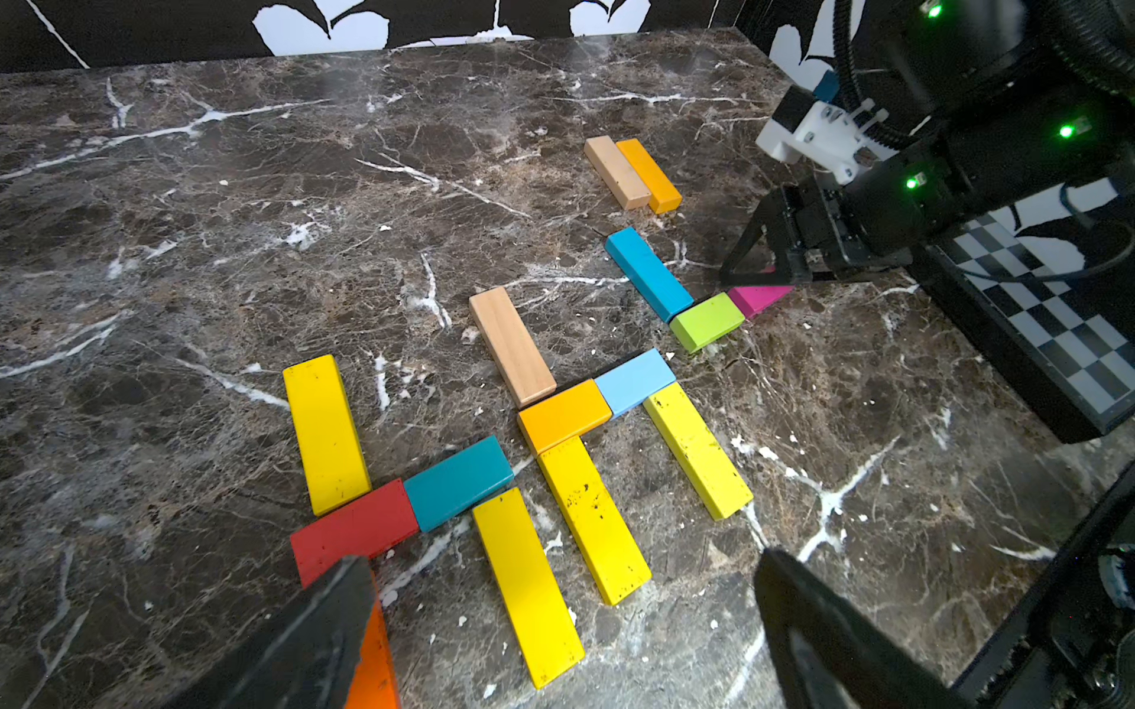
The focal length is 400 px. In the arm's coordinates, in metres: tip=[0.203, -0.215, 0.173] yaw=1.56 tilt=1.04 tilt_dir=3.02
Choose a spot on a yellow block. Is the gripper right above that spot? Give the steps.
Yellow block: at (527, 582)
Spot straight below the gripper: (507, 592)
Error right in the image ≈ 0.011 m
Error up in the image ≈ 0.004 m
Image right, in the arm's axes = (cos(yaw), sin(yaw)) = (cos(1.56), sin(1.56)) = (0.011, 1.000)
Image up, in the arm's axes = (-sin(yaw), cos(yaw)) = (-1.000, 0.011)
Move = error right × image right + error up × image up = 0.011 × (0.011, 1.000) + 0.004 × (-1.000, 0.011) = (-0.004, 0.011) m
New position = tip + move = (0.203, -0.215) + (-0.004, 0.011) = (0.199, -0.204) m
Distance to move = √((-0.004)² + 0.011²) = 0.012 m
Lined up (within 0.02 m)? 0.012 < 0.02, so yes
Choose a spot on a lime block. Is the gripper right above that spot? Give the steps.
Lime block: at (706, 319)
Spot straight below the gripper: (507, 592)
Error right in the image ≈ 0.154 m
Error up in the image ≈ 0.185 m
Image right, in the arm's axes = (cos(yaw), sin(yaw)) = (cos(1.56), sin(1.56)) = (0.011, 1.000)
Image up, in the arm's axes = (-sin(yaw), cos(yaw)) = (-1.000, 0.011)
Move = error right × image right + error up × image up = 0.154 × (0.011, 1.000) + 0.185 × (-1.000, 0.011) = (-0.183, 0.156) m
New position = tip + move = (0.203, -0.215) + (-0.183, 0.156) = (0.020, -0.059) m
Distance to move = √((-0.183)² + 0.156²) = 0.240 m
Lined up (within 0.02 m)? 0.240 ≥ 0.02, so no
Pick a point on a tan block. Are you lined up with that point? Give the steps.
Tan block: at (510, 348)
Spot straight below the gripper: (507, 592)
Error right in the image ≈ -0.008 m
Error up in the image ≈ 0.144 m
Image right, in the arm's axes = (cos(yaw), sin(yaw)) = (cos(1.56), sin(1.56)) = (0.011, 1.000)
Image up, in the arm's axes = (-sin(yaw), cos(yaw)) = (-1.000, 0.011)
Move = error right × image right + error up × image up = -0.008 × (0.011, 1.000) + 0.144 × (-1.000, 0.011) = (-0.144, -0.006) m
New position = tip + move = (0.203, -0.215) + (-0.144, -0.006) = (0.059, -0.221) m
Distance to move = √((-0.144)² + (-0.006)²) = 0.144 m
Lined up (within 0.02 m)? 0.144 ≥ 0.02, so no
